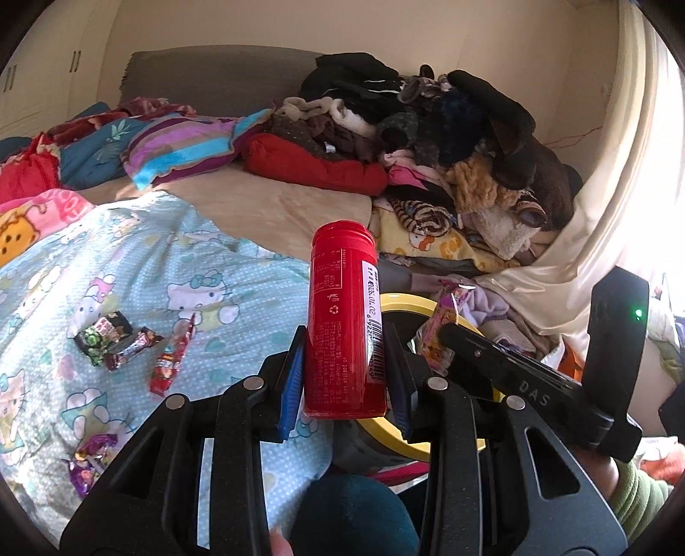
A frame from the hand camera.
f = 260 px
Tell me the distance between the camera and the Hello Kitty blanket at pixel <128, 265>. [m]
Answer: 0.311 m
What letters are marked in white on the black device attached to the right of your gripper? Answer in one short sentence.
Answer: The letters on it read "DAS".
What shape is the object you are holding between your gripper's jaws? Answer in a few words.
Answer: An upright cylinder
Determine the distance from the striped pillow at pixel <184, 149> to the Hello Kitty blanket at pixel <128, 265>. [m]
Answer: 0.459 m
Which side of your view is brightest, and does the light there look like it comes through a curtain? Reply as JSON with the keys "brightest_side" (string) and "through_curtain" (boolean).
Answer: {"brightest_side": "right", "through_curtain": true}
